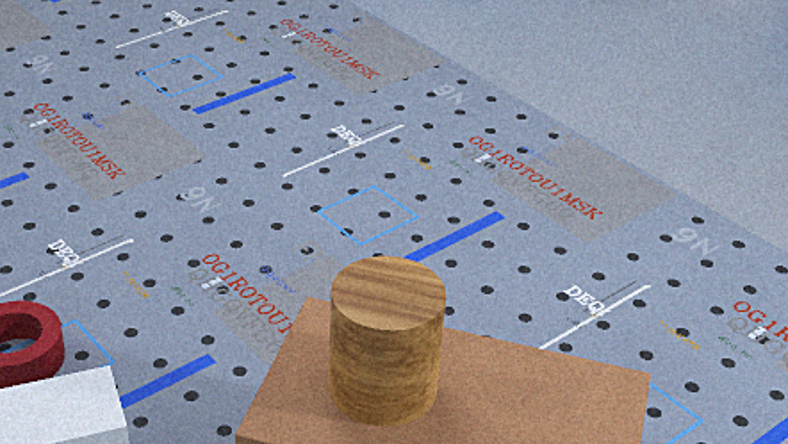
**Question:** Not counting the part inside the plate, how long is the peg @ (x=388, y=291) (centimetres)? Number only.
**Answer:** 5.5

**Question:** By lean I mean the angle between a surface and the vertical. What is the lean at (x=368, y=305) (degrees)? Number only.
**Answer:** 90

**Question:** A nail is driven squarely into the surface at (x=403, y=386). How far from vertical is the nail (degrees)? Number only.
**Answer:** 90

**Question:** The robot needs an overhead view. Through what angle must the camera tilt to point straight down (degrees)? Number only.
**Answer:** 53

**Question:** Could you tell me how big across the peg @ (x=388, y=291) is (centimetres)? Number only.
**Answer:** 4.8

